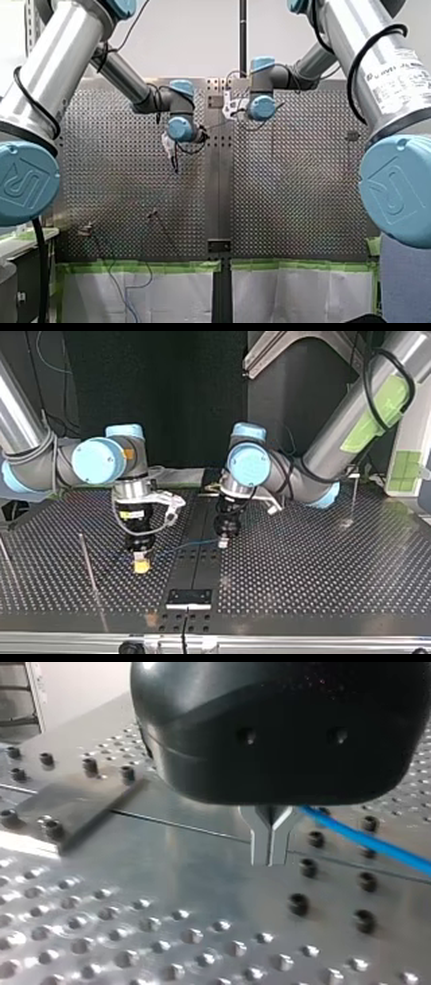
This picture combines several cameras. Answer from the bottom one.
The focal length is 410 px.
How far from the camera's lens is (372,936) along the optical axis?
0.179 m

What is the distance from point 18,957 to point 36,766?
0.188m

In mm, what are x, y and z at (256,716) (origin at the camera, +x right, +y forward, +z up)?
(7, 75, 19)

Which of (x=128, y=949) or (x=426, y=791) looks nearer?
(x=128, y=949)

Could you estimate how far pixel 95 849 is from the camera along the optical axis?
0.232m

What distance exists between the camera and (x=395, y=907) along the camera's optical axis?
7.72 inches

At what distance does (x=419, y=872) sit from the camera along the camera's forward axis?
219 millimetres

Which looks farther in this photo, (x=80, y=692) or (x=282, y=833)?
(x=80, y=692)

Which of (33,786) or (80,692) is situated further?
(80,692)

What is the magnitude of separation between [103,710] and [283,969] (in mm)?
357

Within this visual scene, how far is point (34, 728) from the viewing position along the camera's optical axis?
81.76 inches

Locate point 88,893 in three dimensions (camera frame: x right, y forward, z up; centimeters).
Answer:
(-6.1, 20.1, -3.4)

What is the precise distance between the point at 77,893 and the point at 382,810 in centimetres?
20.0

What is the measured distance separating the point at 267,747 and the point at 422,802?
0.250 meters

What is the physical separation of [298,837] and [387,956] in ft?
0.304

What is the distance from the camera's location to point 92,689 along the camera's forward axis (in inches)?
63.25

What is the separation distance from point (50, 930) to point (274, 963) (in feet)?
0.319

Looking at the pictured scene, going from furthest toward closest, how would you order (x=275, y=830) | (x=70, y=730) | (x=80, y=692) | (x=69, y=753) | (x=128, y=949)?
1. (x=80, y=692)
2. (x=70, y=730)
3. (x=69, y=753)
4. (x=128, y=949)
5. (x=275, y=830)

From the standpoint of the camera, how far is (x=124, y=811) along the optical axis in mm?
266

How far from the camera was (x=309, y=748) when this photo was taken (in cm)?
7.9

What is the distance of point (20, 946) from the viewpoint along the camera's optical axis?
17.3 cm

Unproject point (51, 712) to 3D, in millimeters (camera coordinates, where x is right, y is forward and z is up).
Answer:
(-665, 1734, 452)

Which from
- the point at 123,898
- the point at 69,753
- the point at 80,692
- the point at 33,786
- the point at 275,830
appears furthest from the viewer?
the point at 80,692
